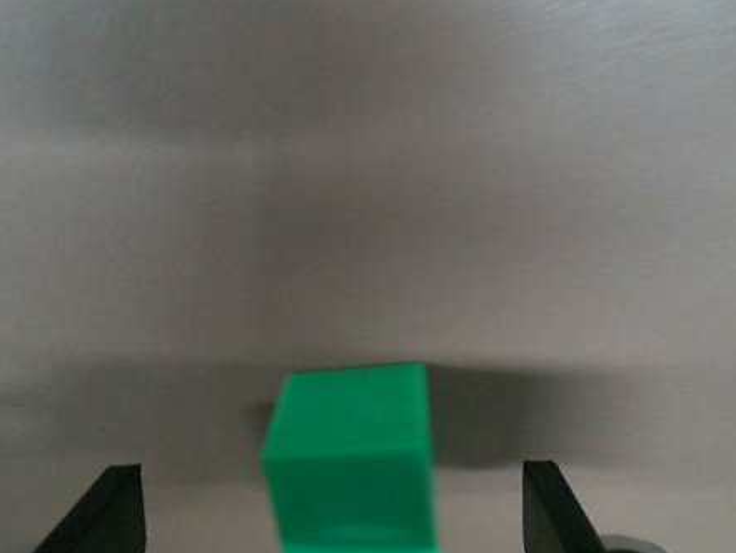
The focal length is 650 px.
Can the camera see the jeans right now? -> No
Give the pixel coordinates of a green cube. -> x=351, y=475
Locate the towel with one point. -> Not visible
